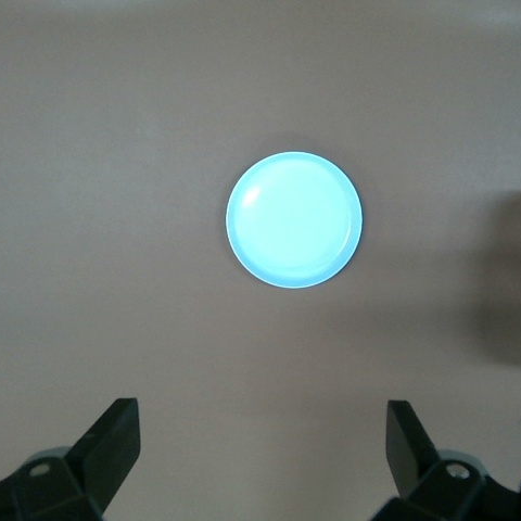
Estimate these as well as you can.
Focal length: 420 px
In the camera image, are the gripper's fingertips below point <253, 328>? Yes.
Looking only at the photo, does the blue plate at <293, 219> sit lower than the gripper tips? No.
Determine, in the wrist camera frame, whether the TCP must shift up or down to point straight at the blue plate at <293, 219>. Up.
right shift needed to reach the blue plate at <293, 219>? Yes.
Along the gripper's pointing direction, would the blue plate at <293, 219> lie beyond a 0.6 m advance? No.
